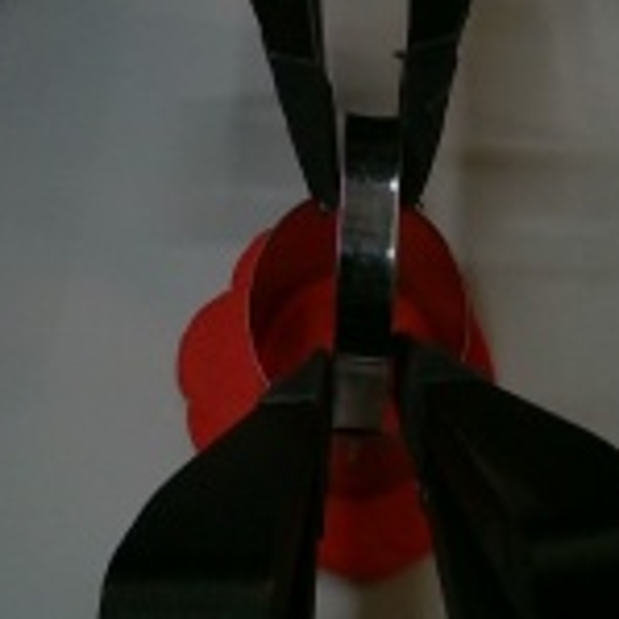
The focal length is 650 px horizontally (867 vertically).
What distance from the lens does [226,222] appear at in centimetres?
22.4

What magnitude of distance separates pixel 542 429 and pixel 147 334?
14.3 centimetres

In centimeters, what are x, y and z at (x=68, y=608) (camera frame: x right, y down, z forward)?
(-6.3, 5.9, 17.7)

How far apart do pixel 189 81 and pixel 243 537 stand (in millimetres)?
196

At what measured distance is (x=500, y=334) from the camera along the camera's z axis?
0.673ft

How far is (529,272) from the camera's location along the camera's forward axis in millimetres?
214

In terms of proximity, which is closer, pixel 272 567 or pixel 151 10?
pixel 272 567

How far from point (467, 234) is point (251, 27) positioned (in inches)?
4.34

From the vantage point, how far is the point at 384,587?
175mm

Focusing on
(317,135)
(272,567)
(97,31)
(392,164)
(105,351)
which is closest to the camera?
(272,567)

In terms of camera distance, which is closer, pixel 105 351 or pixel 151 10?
pixel 105 351

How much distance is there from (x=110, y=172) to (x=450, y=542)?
0.548 feet

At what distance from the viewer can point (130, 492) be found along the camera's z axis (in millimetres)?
189

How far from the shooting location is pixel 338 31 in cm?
26.0

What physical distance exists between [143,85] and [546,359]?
0.543 feet

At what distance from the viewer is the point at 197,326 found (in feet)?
0.660

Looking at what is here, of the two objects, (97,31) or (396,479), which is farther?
(97,31)

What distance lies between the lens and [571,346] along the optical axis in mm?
203

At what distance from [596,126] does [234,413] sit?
0.158 metres

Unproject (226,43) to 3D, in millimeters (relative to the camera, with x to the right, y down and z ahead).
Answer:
(-33, -80, 258)

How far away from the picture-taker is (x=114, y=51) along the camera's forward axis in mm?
258

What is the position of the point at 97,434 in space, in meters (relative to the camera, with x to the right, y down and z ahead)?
(-0.062, 0.027, 0.196)

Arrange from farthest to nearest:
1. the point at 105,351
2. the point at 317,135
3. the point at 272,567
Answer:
the point at 105,351 → the point at 317,135 → the point at 272,567
